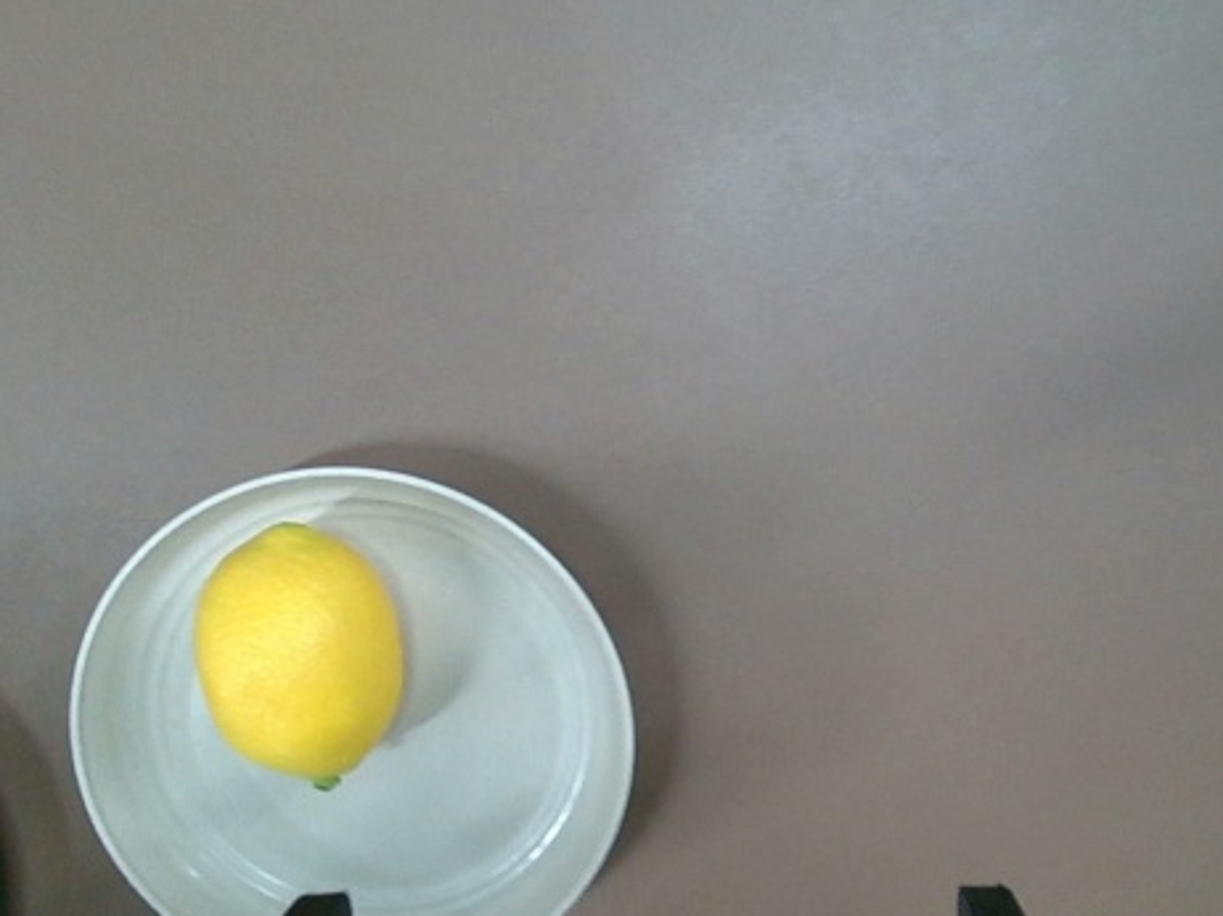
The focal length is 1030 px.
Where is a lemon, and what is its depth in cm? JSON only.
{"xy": [300, 639], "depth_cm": 31.8}
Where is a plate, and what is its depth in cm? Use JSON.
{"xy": [469, 829], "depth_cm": 38.7}
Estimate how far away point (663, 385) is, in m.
0.371
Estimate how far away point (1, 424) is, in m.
0.363
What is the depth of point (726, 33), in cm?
35.0
